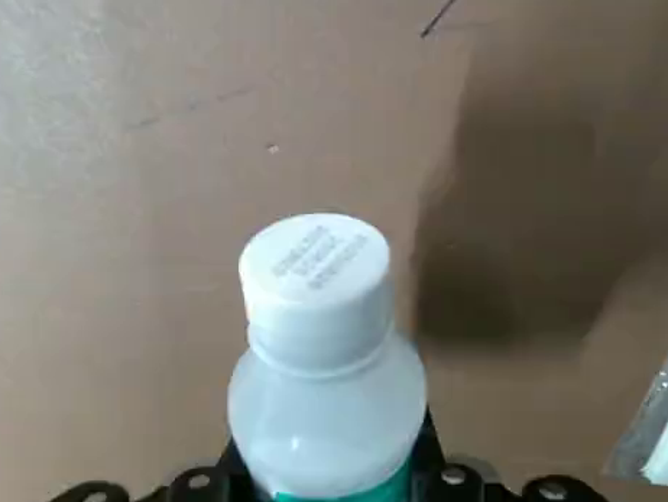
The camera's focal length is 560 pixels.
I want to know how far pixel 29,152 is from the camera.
That's 0.174 m.

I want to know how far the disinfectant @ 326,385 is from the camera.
That's 0.105 m.

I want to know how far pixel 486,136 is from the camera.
That's 0.146 m.

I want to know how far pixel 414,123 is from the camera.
That's 0.147 m.

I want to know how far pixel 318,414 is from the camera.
That's 0.106 m.

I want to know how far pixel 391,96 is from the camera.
That's 0.143 m.

